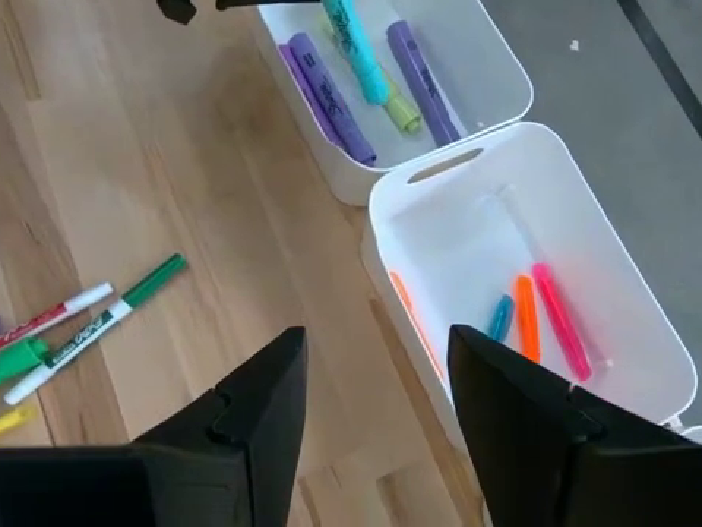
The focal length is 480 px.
If the box drawn around the red marker located at 44,321 is expanded until it covers the orange marker located at 528,331 too, which vertical edge of the box stays where it was, the right or left one?
left
If you cut the photo in half but wanted to keep the red marker located at 44,321, which half would you keep, right or left?
left
Were the wrist camera rolled upside down about its lens axis, would the green marker located at 148,286 show up to the right or left of the orange marker located at 528,331?
right
Which side of the image has the green marker located at 148,286 in it, left or right?
left
